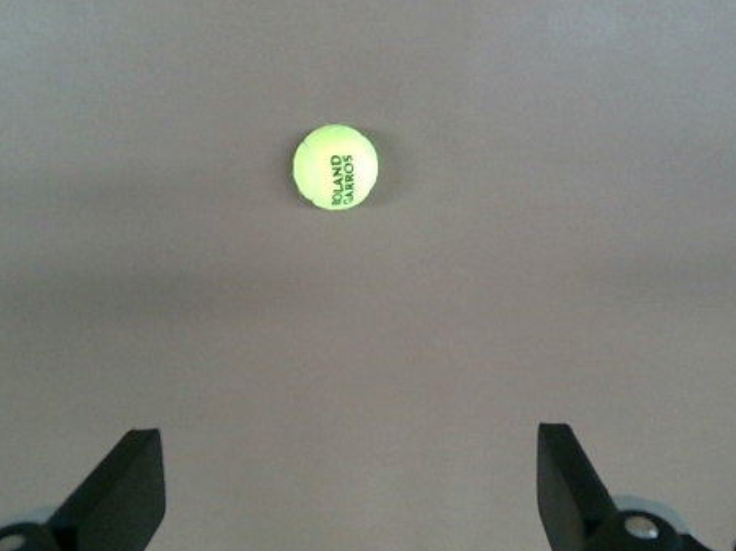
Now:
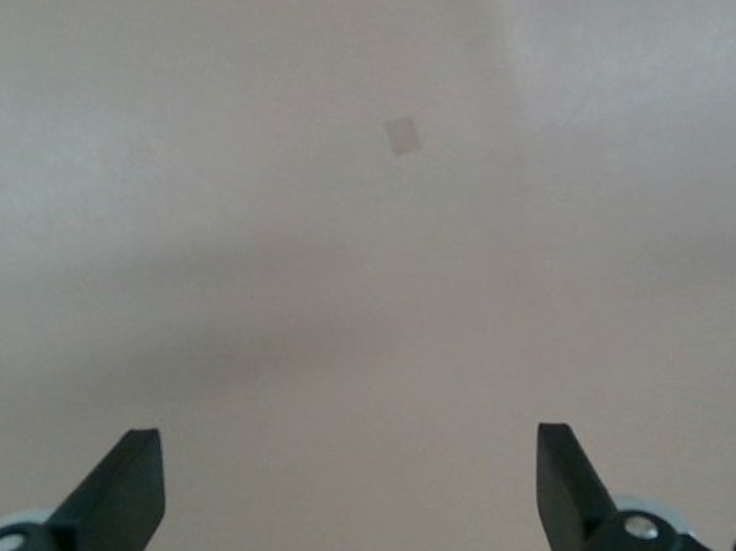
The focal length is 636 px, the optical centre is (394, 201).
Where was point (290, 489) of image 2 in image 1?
[188, 304]
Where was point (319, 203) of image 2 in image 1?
[257, 15]
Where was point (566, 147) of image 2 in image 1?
[514, 1]
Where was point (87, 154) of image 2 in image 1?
out of view
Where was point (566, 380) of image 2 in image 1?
[475, 233]
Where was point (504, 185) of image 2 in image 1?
[447, 29]
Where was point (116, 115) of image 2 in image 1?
out of view
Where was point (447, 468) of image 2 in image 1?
[346, 302]
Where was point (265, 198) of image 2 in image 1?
[201, 0]
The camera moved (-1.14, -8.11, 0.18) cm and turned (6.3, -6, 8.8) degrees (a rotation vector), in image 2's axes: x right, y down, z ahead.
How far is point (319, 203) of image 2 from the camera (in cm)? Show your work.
Same point in image 1: (257, 15)
Lens distortion: small
With the camera's turn undone = (257, 15) rotated by (-6.3, 6, -8.8) degrees = (307, 108)
Parallax in y = 108 - 203 = -95 px
Pixels from centre = 108 - 201 = -93 px
Depth = (focal length * move down - pixels from centre * move ahead) / parallax = (636 * (-8.11) - (-93) * 0.18) / (-95) = (-5157.96 - (-16.74)) / (-95) = -5141.22 / (-95) = 54.1 cm
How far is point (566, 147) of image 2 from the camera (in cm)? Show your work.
Same point in image 1: (514, 1)
Lens distortion: small
With the camera's turn undone = (514, 1) rotated by (-6.3, 6, -8.8) degrees = (553, 51)
Parallax in y = 51 - 147 = -96 px
Pixels from centre = 51 - 201 = -150 px
Depth = (focal length * move down - pixels from centre * move ahead) / parallax = (636 * (-8.11) - (-150) * 0.18) / (-96) = (-5157.96 - (-27)) / (-96) = -5130.96 / (-96) = 53.4 cm
